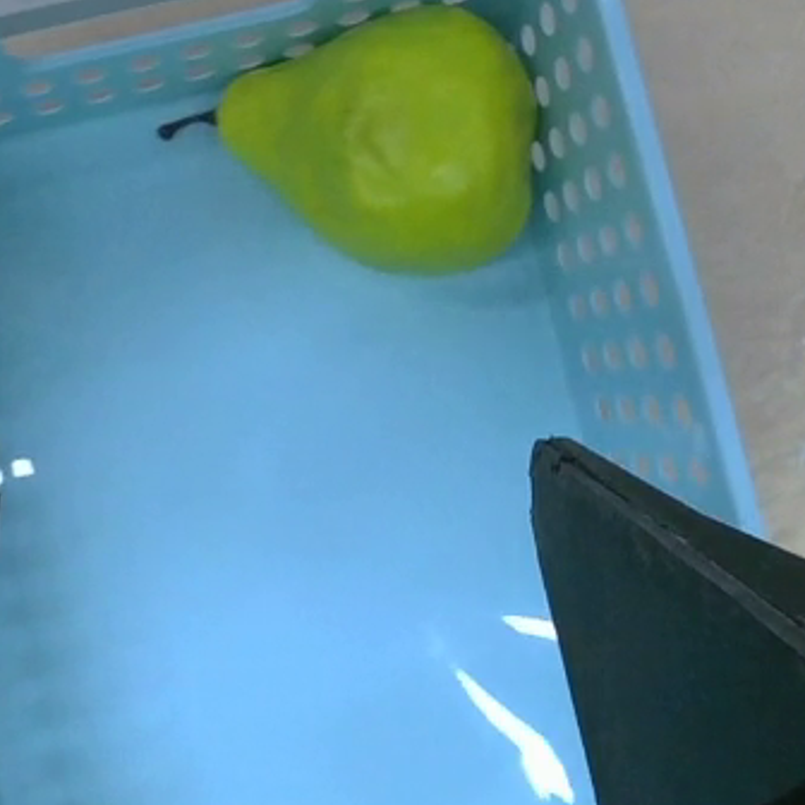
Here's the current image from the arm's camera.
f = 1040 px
With the camera held level facing south, which way from centre lies the light-blue basket at 267,681, east or west?
east
Does the right side of the frame lie nearer to the light-blue basket at 267,681 than the left side does?
no
